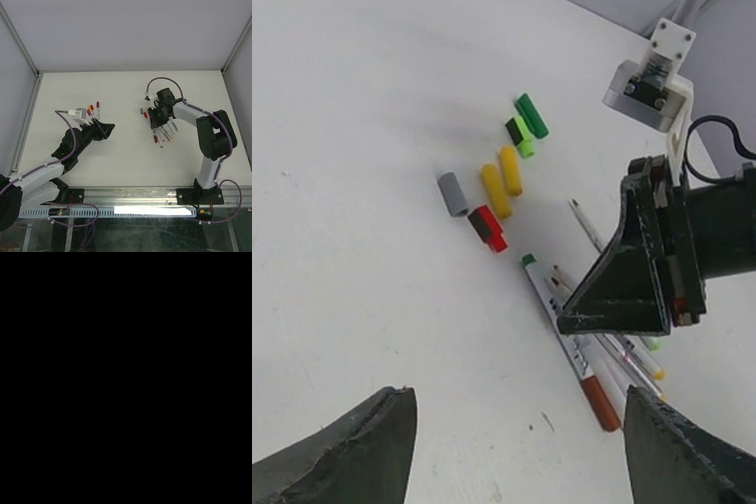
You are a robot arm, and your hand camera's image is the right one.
1. Depth to the green cap located at <530, 117>, please. Roughly is fine.
19 in
